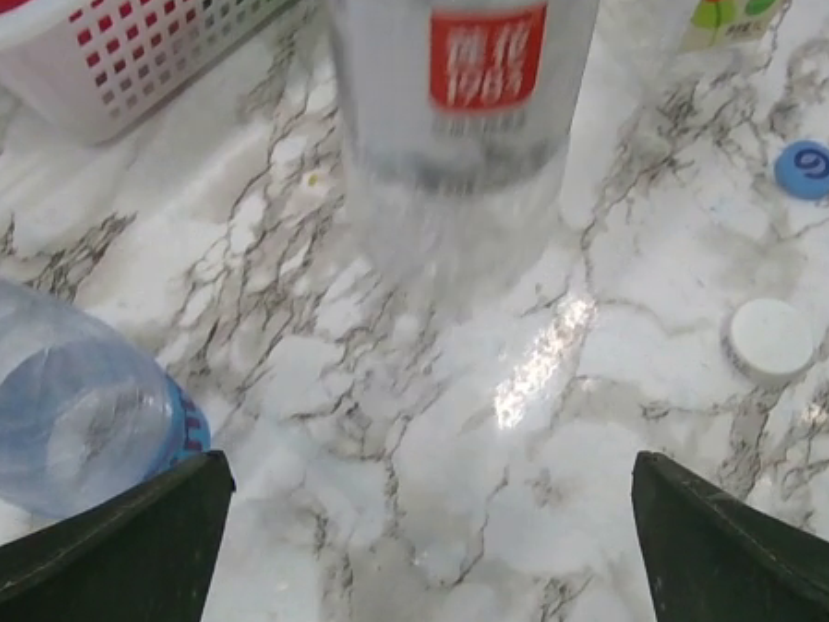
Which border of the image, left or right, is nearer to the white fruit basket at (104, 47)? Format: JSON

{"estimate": "left"}

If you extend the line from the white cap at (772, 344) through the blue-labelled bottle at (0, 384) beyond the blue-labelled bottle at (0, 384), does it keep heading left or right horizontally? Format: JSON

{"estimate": "left"}

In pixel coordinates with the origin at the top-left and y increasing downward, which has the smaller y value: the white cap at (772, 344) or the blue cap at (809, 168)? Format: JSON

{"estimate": "the blue cap"}

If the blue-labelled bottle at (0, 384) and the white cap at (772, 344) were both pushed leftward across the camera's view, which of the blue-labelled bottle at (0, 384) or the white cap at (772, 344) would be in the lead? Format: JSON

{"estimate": "the blue-labelled bottle"}

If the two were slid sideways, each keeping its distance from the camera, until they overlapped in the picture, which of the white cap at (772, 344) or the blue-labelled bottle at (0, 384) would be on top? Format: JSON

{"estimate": "the blue-labelled bottle"}

